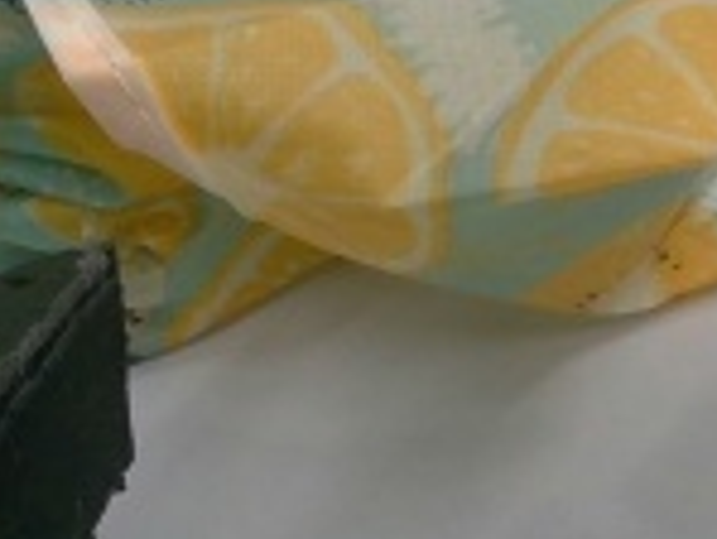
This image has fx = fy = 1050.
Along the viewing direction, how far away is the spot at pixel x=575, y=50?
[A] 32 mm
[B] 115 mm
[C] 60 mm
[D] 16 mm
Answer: B
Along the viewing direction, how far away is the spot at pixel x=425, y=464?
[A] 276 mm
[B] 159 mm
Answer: B
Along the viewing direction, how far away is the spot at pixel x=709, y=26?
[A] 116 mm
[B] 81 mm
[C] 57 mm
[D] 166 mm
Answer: A
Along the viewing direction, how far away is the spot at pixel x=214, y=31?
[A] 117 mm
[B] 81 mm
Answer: A
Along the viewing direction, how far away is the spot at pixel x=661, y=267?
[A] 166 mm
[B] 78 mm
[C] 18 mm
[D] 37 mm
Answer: A
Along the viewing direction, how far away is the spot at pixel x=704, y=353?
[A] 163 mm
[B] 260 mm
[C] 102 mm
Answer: A
